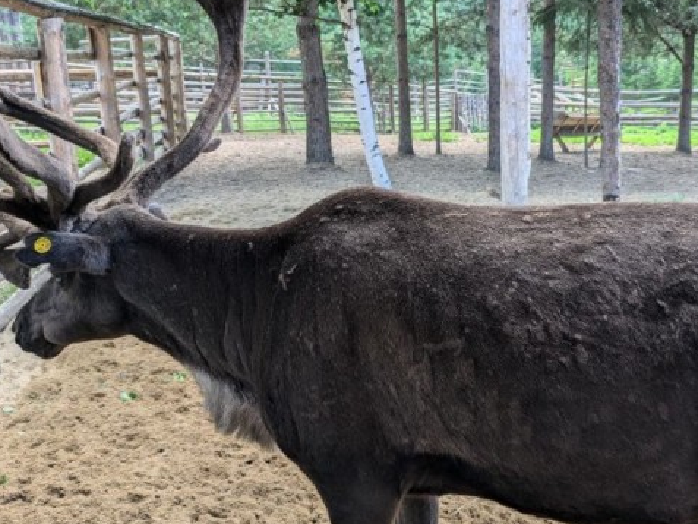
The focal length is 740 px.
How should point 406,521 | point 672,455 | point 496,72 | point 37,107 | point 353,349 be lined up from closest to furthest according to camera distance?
point 672,455 → point 353,349 → point 406,521 → point 37,107 → point 496,72

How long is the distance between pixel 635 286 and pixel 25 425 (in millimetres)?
4536

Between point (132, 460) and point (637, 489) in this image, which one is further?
point (132, 460)

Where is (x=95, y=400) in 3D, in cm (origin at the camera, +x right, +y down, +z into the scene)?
(-181, 99, 559)

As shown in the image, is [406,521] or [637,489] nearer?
[637,489]

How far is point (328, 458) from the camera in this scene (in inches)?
97.8

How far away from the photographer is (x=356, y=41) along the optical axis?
11501 millimetres

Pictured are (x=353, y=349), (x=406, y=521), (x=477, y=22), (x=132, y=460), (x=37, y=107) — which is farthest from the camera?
(x=477, y=22)

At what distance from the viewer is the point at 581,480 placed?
2115mm

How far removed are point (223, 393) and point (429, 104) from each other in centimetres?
2835

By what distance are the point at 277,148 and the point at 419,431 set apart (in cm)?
1800

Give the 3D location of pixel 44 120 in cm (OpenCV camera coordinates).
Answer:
(-151, -71, 386)

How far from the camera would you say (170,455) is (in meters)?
4.73

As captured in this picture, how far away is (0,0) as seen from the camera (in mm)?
7276

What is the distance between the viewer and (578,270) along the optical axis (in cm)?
213

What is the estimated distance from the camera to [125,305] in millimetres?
3161

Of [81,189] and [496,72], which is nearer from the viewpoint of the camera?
[81,189]

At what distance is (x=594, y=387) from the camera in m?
2.03

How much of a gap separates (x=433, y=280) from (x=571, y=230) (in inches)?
18.2

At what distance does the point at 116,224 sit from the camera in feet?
10.4

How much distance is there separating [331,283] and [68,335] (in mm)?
1351

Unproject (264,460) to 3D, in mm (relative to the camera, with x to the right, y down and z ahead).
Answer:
(-502, 1202, 4591)

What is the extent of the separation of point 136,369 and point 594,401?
4.71 metres
